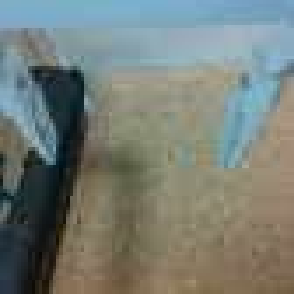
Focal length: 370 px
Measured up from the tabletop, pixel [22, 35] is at 14.2 cm.
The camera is 35.4 cm above the tabletop.
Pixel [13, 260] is 15.5 cm above the tabletop.
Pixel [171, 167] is 0.0 cm above the tabletop.
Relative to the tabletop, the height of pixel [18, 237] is 15.6 cm.
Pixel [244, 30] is 3.5 cm above the tabletop.
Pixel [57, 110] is 15.7 cm above the tabletop.
